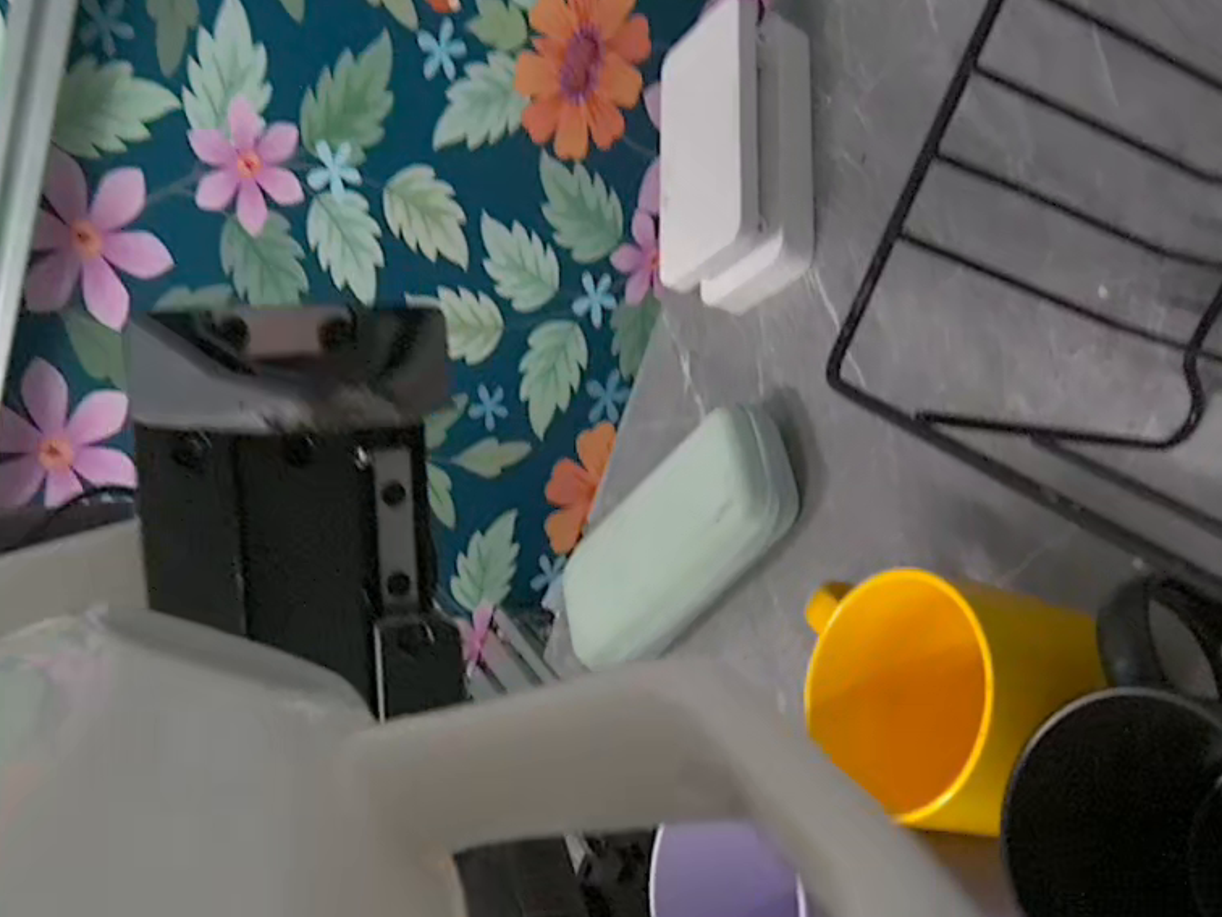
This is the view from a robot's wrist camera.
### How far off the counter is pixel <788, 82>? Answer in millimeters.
18 mm.

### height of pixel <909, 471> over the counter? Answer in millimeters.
0 mm.

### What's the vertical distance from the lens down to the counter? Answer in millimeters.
387 mm.

